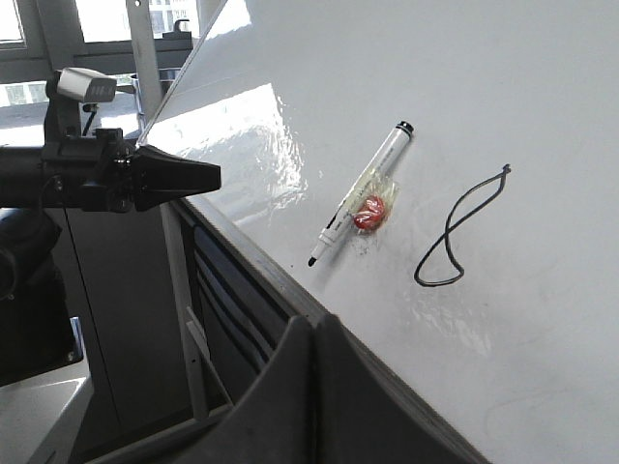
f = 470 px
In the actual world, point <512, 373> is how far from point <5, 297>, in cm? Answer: approx 40.9 cm
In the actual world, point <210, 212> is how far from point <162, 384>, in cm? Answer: approx 83.0 cm
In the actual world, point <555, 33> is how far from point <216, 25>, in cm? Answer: approx 64.2 cm
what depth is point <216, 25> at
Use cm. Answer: Depth: 82.8 cm.
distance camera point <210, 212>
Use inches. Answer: Around 23.1 in.
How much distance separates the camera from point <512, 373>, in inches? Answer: Estimated at 10.1 in.
